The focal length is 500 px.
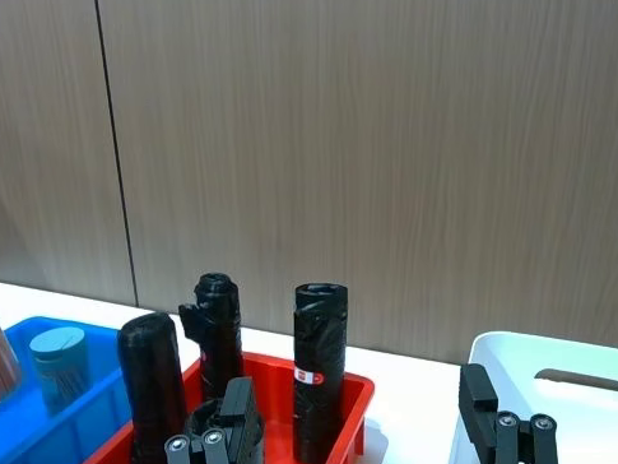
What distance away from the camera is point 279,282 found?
2.168ft

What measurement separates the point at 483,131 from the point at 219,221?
34.6 centimetres

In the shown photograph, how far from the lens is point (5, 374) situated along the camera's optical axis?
0.409 meters

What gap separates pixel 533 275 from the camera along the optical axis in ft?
1.767

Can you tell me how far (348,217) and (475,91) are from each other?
0.202 metres

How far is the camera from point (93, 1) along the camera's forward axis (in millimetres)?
629

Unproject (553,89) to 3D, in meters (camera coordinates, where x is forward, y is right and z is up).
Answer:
(0.476, 0.241, 0.140)

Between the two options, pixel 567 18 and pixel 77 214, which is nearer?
pixel 567 18

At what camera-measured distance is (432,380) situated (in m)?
0.577

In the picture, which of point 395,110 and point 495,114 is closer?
point 495,114

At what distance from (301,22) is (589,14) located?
28.9cm

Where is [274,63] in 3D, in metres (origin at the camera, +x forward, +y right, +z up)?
(0.574, -0.038, 0.193)

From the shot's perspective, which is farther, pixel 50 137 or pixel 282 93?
pixel 50 137

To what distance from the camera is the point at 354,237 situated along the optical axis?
0.603m

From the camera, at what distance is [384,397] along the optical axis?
0.552 meters

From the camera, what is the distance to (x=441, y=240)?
1.854 feet

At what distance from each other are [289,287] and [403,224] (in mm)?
176
